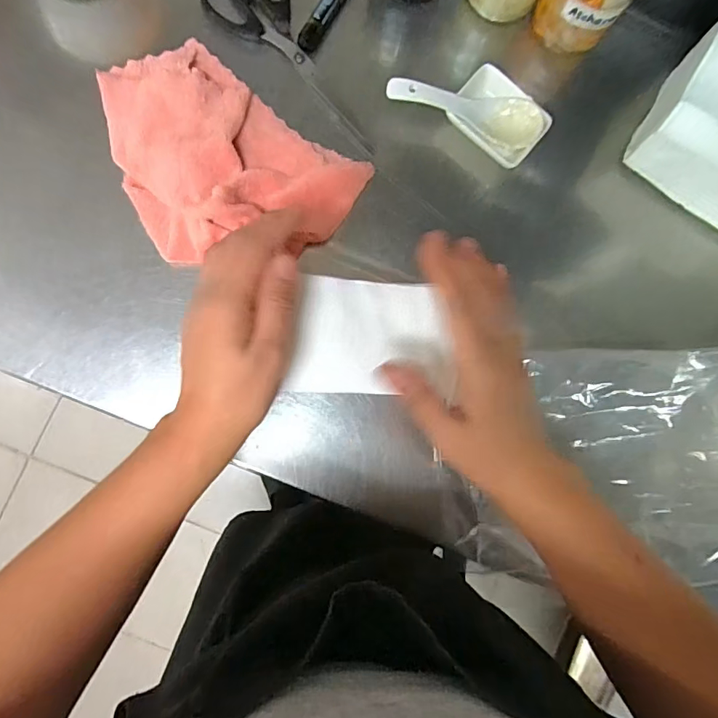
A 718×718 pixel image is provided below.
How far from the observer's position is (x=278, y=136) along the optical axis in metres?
0.400

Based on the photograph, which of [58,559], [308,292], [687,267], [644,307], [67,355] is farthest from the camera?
[644,307]

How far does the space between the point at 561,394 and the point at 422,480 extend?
0.451 ft

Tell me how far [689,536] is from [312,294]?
13.45 inches

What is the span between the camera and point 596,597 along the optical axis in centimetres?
27.4

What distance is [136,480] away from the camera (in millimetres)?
275

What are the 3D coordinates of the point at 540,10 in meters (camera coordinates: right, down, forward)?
(0.160, -0.308, 0.417)

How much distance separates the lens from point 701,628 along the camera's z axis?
0.277 metres

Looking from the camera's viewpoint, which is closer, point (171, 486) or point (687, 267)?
point (171, 486)

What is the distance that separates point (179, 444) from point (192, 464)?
0.015 metres

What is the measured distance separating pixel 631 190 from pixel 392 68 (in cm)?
28.0

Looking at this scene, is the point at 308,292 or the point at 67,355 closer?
the point at 308,292

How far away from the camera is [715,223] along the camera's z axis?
0.424m

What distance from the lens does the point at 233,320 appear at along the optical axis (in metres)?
0.270

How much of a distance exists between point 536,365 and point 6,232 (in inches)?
17.69

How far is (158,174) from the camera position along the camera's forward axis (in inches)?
14.91

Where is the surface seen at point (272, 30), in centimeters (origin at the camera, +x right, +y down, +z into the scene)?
(-7.5, -28.4, 40.8)

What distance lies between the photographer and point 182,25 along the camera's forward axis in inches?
18.27

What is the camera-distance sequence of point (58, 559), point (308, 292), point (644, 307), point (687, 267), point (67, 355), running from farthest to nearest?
point (644, 307) > point (687, 267) > point (67, 355) > point (308, 292) > point (58, 559)

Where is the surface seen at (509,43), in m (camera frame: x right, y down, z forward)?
(0.146, -0.306, 0.458)

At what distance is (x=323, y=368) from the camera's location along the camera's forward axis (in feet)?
1.070

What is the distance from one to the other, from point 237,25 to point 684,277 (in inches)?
24.50

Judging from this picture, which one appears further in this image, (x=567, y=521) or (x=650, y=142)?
(x=650, y=142)
